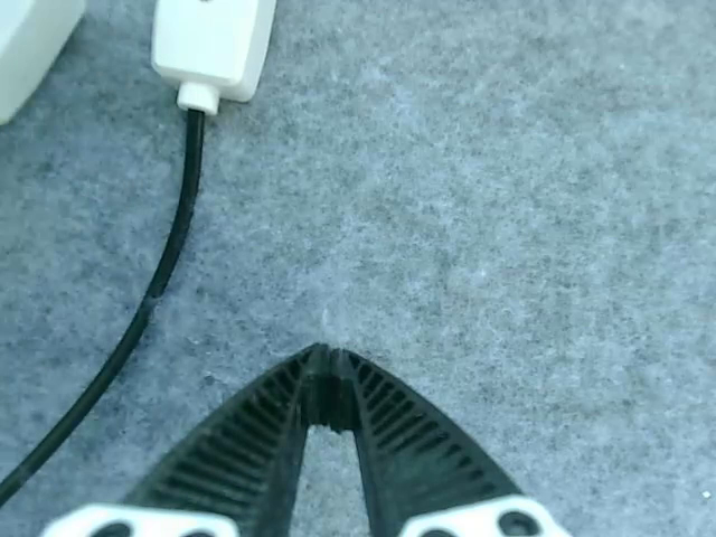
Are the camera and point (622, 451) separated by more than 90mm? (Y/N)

Y.

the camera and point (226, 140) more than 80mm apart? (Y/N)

Y.

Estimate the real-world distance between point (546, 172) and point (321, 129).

72mm.

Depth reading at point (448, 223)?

155mm.

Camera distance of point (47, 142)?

158mm.

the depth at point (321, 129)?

160mm.

